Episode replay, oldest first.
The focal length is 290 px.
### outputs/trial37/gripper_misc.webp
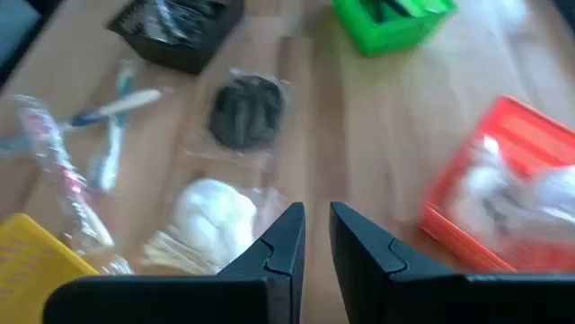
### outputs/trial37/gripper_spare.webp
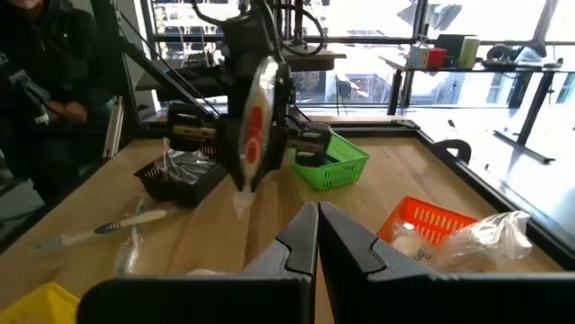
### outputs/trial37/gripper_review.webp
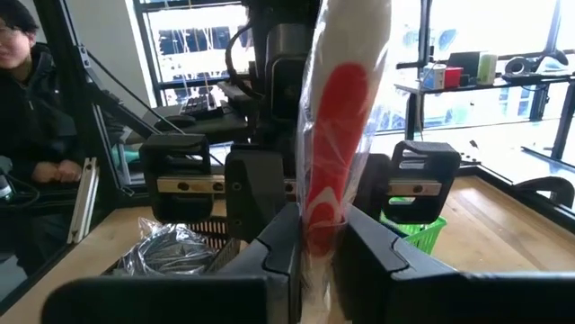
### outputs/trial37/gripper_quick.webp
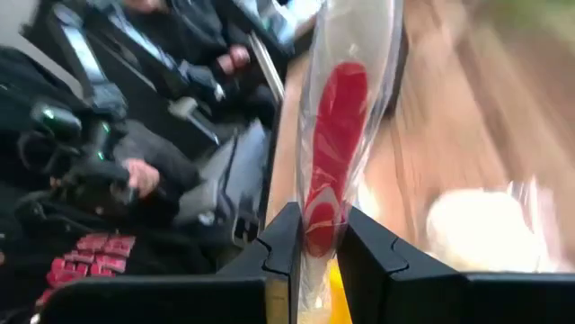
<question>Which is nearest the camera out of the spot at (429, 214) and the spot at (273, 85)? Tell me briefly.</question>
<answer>The spot at (429, 214), by the look of it.</answer>
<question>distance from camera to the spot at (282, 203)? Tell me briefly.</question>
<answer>Close to 440 mm.</answer>
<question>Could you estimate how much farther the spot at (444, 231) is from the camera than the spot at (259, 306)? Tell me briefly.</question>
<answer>The spot at (444, 231) is 207 mm farther back.</answer>
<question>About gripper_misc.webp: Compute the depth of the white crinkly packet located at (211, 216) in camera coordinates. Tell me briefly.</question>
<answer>Estimated at 243 mm.</answer>
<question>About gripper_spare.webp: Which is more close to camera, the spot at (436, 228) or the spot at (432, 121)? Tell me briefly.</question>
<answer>The spot at (436, 228).</answer>
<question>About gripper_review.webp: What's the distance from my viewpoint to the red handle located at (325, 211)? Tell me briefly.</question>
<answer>Looks like 82 mm.</answer>
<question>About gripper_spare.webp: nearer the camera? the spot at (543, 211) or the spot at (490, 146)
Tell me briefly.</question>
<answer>The spot at (543, 211) is nearer.</answer>
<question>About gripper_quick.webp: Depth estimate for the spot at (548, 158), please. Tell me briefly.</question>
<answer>Somewhere near 237 mm.</answer>
